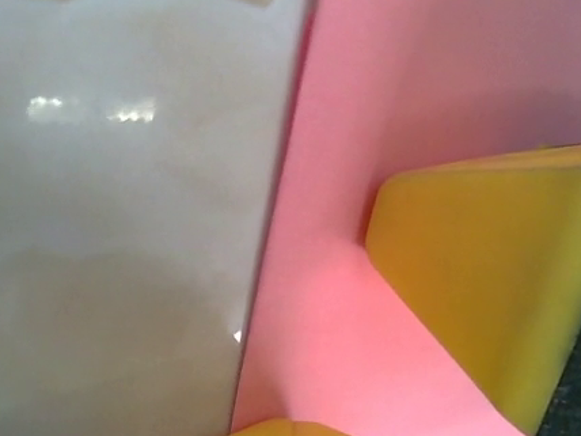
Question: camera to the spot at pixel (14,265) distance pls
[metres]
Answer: Roughly 0.062m from the viewpoint.

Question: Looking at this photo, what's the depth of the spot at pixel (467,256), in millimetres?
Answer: The camera is 69mm from the spot at pixel (467,256).

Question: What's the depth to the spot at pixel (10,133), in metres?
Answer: The spot at pixel (10,133) sits about 0.059m away.

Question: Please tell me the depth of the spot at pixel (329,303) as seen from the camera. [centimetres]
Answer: The depth is 9.2cm.

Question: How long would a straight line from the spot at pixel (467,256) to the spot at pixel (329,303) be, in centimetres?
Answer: Around 3.0cm.

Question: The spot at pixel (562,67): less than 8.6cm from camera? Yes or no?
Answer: No

